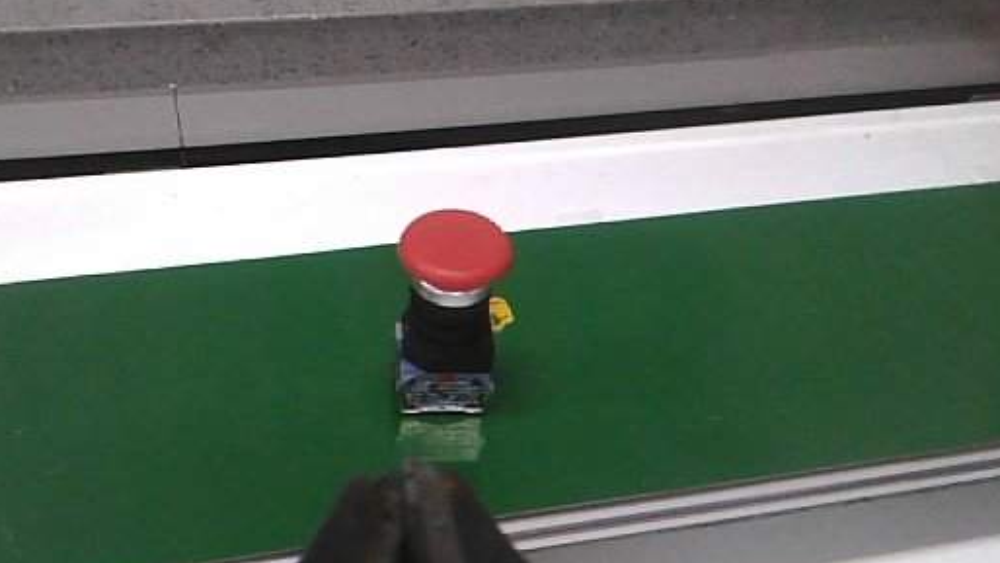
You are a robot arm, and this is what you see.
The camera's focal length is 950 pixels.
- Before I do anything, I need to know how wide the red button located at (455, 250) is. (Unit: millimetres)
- 37 millimetres
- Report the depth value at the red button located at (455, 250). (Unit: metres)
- 0.312 metres
